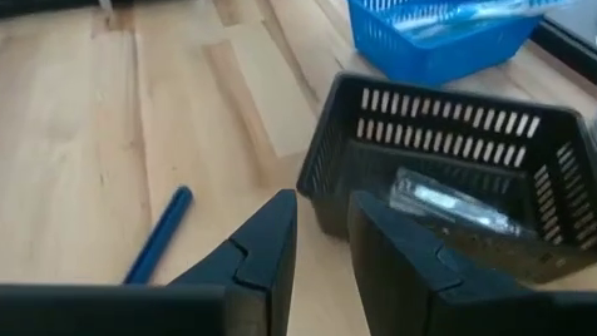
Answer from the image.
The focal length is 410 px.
The distance from the fingertips to the black slatted bin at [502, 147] is 21.6cm.
